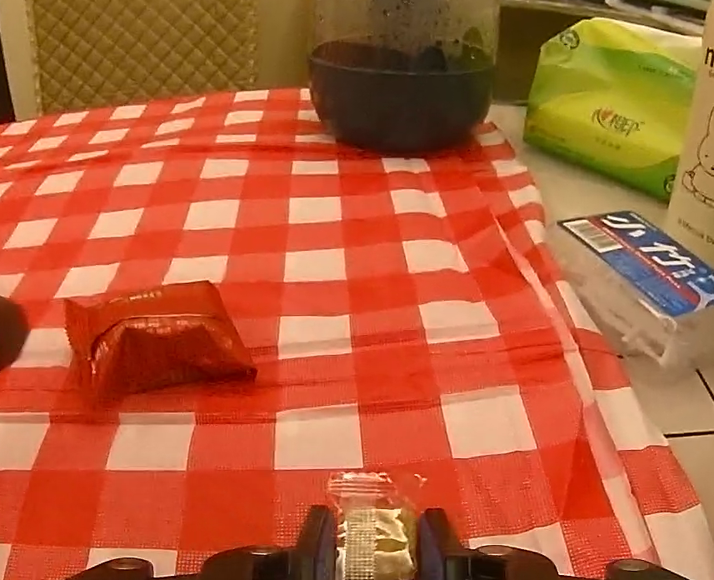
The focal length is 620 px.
### blue-labelled box visible? (Y/N)
Y

### Locate a green tissue pack and estimate the distance from the camera (m). Not visible? Then just say "none".
(611, 107), 0.37 m

### Say the depth of the quilted chair seen at (145, 11). A rough figure will do. Not visible? Then just say "none".
From where the picture was taken, the quilted chair seen at (145, 11) is about 0.98 m away.

### What is the depth value of the red checked cloth seen at (212, 215)? A rough figure will do. Not visible? Then just say "none".
The camera sees the red checked cloth seen at (212, 215) at a depth of 0.33 m.

